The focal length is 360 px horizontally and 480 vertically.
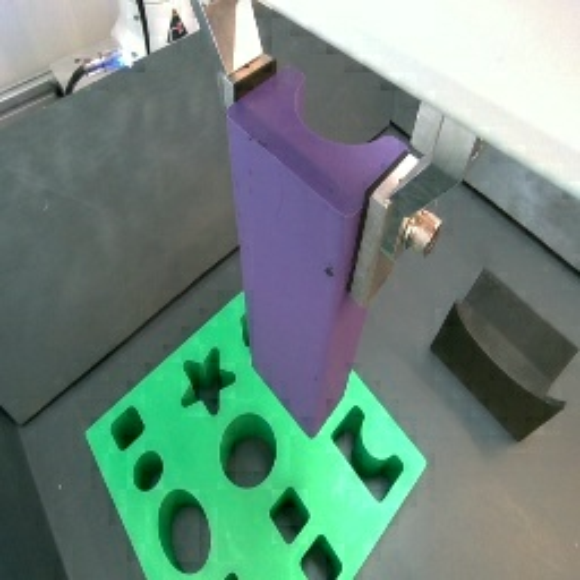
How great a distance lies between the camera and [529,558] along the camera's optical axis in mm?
335

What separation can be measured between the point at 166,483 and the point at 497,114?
32.3 cm

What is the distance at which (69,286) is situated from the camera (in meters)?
0.390

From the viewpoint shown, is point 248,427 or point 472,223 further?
point 472,223

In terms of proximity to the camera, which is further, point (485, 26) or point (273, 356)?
point (273, 356)

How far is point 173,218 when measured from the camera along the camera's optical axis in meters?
0.444

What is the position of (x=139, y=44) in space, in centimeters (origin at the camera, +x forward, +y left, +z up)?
(55.4, 22.7, 29.4)

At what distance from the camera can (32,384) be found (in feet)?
1.235

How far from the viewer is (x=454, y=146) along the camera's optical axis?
0.091 metres

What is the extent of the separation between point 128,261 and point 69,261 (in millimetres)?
61

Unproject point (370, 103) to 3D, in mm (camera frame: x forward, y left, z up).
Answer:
(599, -148, 241)

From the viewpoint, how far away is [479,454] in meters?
0.378

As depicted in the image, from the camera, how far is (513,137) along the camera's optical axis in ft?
0.217

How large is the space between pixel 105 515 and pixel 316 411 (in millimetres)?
264

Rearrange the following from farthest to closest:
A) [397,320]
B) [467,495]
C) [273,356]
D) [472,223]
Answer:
1. [472,223]
2. [397,320]
3. [467,495]
4. [273,356]

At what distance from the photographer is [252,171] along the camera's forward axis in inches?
5.40

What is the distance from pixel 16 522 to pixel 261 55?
0.354m
